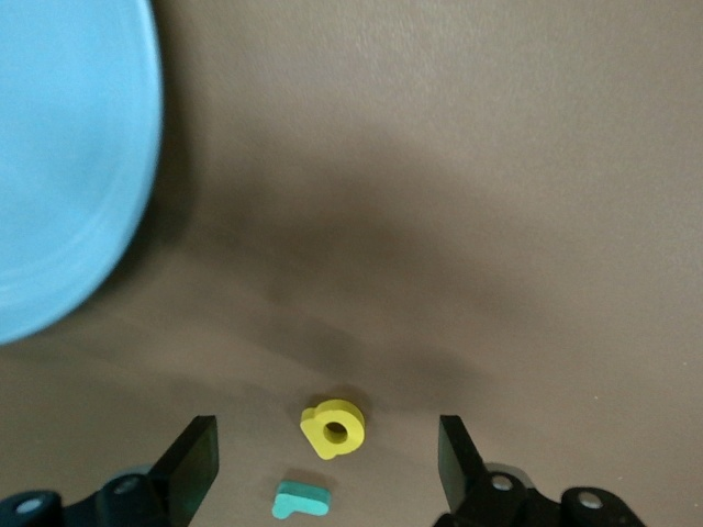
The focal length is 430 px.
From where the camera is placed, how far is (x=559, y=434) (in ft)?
0.61

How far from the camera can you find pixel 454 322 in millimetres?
170

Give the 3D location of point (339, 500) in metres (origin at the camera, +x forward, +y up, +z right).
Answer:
(0.206, -0.113, -0.007)

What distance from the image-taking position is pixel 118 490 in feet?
0.34

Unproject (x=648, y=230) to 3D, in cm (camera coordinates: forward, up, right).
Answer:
(15.5, 1.4, 10.8)

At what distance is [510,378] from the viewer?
0.585 feet

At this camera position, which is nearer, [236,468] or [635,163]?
[635,163]

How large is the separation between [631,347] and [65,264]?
22.1cm

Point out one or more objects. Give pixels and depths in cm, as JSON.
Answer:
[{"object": "blue plate", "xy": [65, 166], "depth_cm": 14.8}]

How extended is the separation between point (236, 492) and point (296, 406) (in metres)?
0.06

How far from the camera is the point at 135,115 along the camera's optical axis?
13.4 cm

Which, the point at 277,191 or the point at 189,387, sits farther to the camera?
the point at 189,387

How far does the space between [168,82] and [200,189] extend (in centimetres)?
3.7

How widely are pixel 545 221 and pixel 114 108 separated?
0.503 feet

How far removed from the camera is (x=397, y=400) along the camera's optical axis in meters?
0.18

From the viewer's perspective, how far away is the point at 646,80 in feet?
0.45

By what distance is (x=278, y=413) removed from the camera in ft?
0.62

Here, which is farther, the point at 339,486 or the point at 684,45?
the point at 339,486
